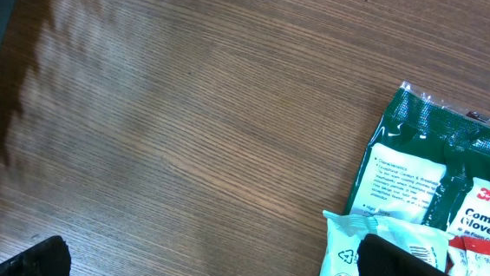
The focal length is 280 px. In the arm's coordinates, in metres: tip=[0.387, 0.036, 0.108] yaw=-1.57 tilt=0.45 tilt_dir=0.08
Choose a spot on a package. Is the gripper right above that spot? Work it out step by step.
Package: pixel (421, 239)
Where the gripper would land: (220, 196)
Offset right in the image: about 0.134 m
Offset up in the image: about -0.022 m
Image right, in the arm's axes = (cos(yaw), sin(yaw)) = (cos(-1.57), sin(-1.57)) = (0.001, -1.000)
Image up, in the arm's axes = (-sin(yaw), cos(yaw)) = (1.000, 0.001)
Move = offset right * image right + offset up * image up = 0.134 * (0.001, -1.000) + (-0.022) * (1.000, 0.001) = (-0.022, -0.134) m
New position = tip + move = (0.387, 0.036) + (-0.022, -0.134) = (0.365, -0.098) m
Distance to move = sqrt((-0.022)^2 + (-0.134)^2) = 0.136 m
Lined up (within 0.02 m)? 0.136 >= 0.02, so no
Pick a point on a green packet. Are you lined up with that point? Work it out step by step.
Green packet: pixel (424, 178)
Where the gripper would land: (220, 196)
Offset right in the image: about 0.146 m
Offset up in the image: about 0.017 m
Image right, in the arm's axes = (cos(yaw), sin(yaw)) = (cos(-1.57), sin(-1.57)) = (0.001, -1.000)
Image up, in the arm's axes = (-sin(yaw), cos(yaw)) = (1.000, 0.001)
Move = offset right * image right + offset up * image up = 0.146 * (0.001, -1.000) + 0.017 * (1.000, 0.001) = (0.017, -0.146) m
New position = tip + move = (0.387, 0.036) + (0.017, -0.146) = (0.404, -0.110) m
Distance to move = sqrt(0.017^2 + (-0.146)^2) = 0.147 m
Lined up (within 0.02 m)? 0.147 >= 0.02, so no
